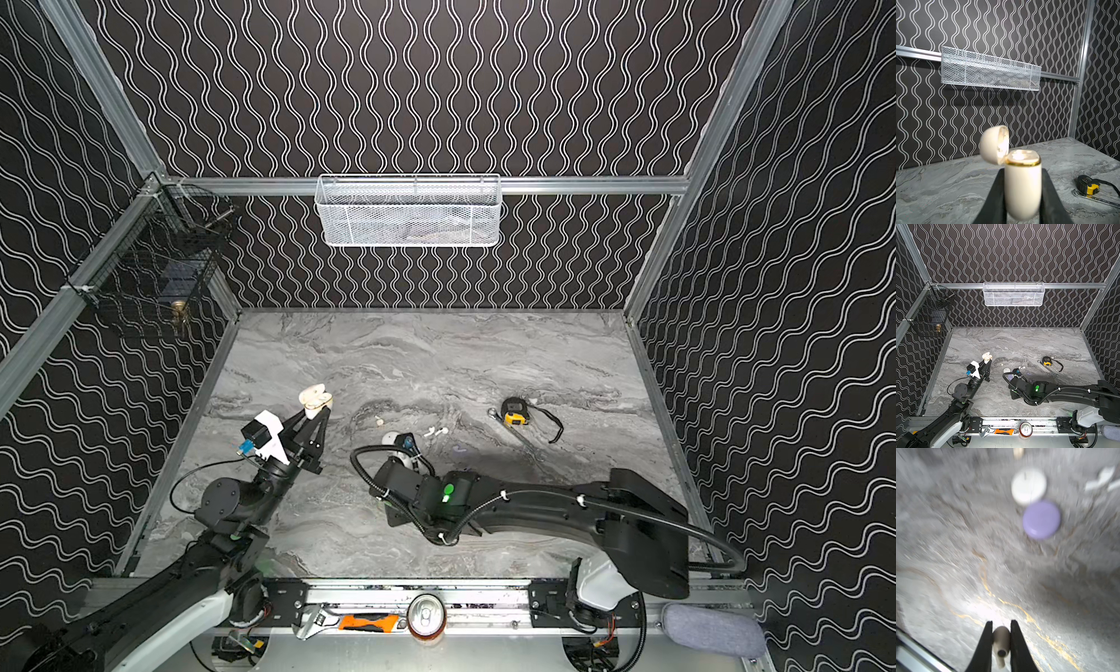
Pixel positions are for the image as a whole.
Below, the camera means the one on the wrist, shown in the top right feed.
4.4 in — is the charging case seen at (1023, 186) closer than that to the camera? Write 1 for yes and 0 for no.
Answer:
1
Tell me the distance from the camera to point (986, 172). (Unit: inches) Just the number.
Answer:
20.1
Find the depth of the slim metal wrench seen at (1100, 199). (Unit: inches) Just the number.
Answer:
15.2
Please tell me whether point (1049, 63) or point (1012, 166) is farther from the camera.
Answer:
point (1049, 63)
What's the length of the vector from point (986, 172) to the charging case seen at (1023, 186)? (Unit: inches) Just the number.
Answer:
19.2
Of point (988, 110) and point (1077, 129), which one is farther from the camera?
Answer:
point (1077, 129)
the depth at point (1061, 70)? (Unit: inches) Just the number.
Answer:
31.0
